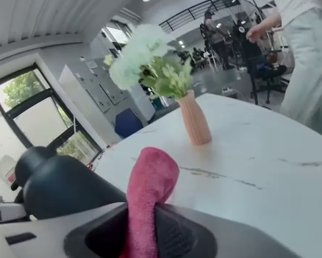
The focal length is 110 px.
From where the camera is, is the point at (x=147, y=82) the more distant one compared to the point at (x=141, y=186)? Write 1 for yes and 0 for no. 1
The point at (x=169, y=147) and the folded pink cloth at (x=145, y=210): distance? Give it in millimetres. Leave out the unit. 278
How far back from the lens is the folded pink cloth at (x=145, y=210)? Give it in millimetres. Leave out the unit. 81
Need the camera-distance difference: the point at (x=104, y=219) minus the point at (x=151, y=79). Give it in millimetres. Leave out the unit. -144
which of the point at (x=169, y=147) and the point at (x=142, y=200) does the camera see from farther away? point at (x=169, y=147)
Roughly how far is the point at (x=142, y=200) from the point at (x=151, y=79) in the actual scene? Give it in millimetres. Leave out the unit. 189
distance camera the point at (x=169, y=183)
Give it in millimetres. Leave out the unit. 111
